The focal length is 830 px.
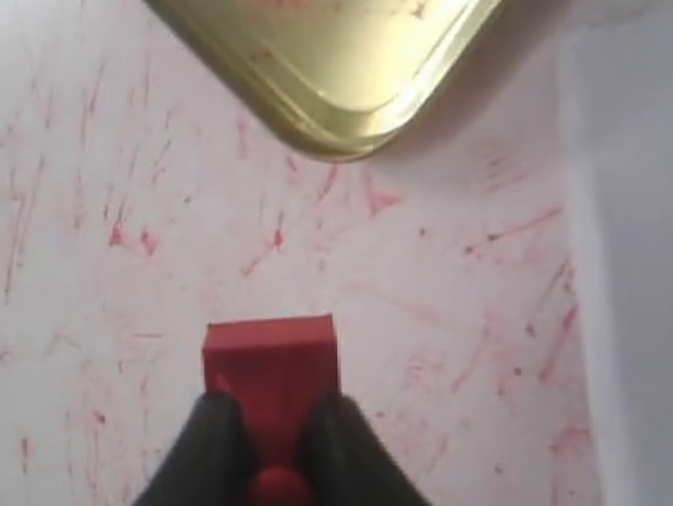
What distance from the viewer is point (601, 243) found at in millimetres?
160

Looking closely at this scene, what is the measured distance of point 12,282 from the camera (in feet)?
0.853

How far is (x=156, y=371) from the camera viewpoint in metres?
0.227

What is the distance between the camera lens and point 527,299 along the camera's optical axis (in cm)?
16.7

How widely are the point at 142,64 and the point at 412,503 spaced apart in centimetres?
16.7

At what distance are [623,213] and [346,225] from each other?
5.8 cm

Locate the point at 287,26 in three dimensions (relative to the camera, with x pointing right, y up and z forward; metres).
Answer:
(-0.011, 0.052, 0.192)

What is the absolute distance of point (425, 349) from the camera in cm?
18.0

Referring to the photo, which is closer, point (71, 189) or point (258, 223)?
point (258, 223)

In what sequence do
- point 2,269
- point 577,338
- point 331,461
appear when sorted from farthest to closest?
point 2,269 → point 577,338 → point 331,461

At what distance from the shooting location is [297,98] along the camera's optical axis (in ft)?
0.614

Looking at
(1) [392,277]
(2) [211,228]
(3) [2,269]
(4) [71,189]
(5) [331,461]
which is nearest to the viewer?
(5) [331,461]

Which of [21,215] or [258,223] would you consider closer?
[258,223]

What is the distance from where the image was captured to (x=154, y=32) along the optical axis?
8.63 inches

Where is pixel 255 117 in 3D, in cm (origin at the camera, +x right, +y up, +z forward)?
(-1.8, 3.1, 18.8)

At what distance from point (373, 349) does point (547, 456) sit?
0.042m

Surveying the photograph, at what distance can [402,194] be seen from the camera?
0.591 feet

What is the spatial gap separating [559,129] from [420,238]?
35 mm

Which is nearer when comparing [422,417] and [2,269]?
[422,417]

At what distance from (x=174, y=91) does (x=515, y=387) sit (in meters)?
0.114

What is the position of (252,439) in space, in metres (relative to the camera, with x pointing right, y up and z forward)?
(-0.011, -0.025, 0.109)

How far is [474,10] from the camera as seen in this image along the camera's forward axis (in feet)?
0.537

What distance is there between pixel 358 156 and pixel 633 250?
0.184 feet
